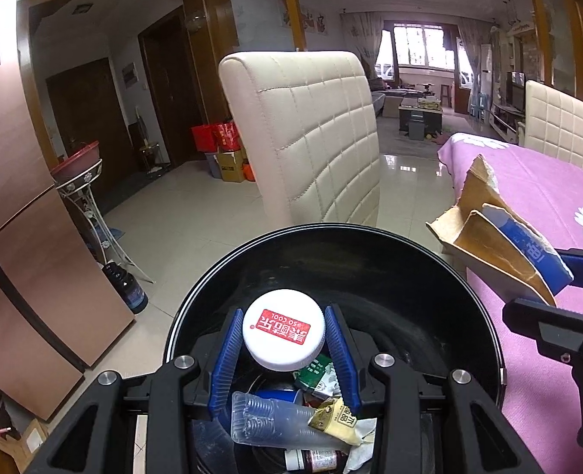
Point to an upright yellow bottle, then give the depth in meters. not in this picture
depth from camera for pixel (x=208, y=92) 2.255 m
